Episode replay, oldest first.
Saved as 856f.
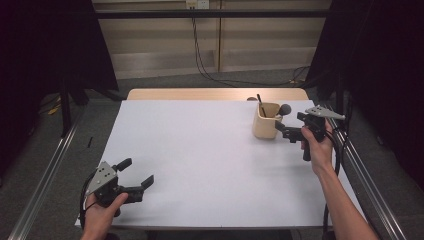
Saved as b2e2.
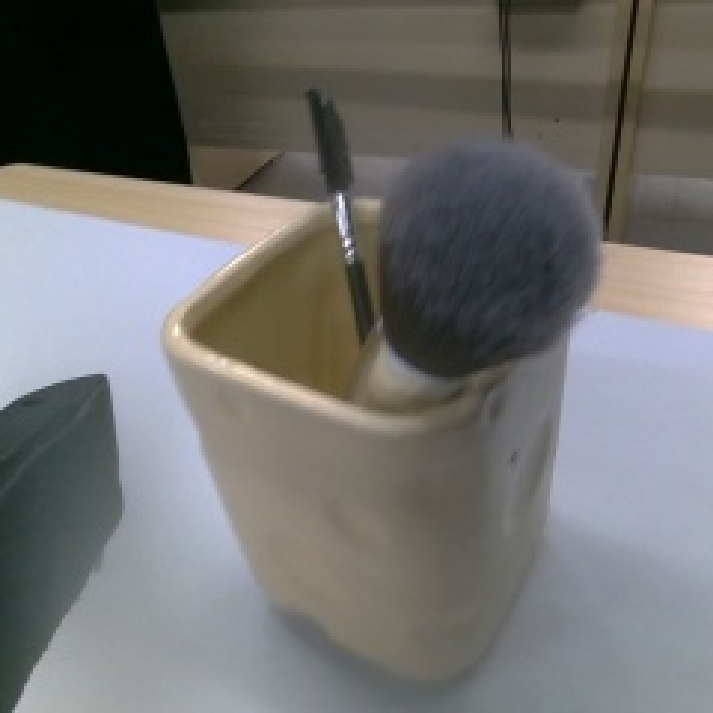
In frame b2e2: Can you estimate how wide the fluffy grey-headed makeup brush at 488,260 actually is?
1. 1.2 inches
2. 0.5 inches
1
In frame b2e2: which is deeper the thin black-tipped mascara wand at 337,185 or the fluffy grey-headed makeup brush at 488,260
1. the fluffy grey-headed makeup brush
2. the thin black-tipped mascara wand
2
